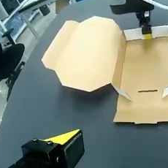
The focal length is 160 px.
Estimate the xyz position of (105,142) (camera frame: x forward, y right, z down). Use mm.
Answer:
(308, 39, 124)

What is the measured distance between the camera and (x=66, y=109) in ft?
1.326

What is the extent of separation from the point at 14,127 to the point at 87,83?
0.313 metres

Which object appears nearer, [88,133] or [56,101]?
[88,133]

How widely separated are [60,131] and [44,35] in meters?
0.528

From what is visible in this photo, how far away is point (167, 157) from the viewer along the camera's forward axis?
0.232 meters

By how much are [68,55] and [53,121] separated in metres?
0.173

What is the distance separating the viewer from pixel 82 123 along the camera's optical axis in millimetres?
361

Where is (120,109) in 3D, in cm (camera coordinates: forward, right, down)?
(33.4, 8.1, 5.7)

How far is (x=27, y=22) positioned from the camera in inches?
68.44

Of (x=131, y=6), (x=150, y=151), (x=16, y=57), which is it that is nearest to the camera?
(x=150, y=151)

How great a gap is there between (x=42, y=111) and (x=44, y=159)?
37.9cm

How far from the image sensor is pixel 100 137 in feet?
1.048

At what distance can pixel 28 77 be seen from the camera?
0.577m

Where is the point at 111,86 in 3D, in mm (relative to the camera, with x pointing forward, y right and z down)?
(382, 69, 6)

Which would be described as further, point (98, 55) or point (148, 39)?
point (148, 39)

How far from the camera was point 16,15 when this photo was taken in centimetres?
265.4

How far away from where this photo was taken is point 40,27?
287.4 cm

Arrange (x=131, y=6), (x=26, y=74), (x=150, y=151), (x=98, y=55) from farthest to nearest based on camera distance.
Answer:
1. (x=26, y=74)
2. (x=98, y=55)
3. (x=131, y=6)
4. (x=150, y=151)

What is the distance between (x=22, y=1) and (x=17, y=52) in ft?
6.416

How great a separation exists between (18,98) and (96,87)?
1.123ft

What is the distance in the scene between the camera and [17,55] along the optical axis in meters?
1.613

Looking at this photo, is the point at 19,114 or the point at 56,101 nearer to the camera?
the point at 56,101
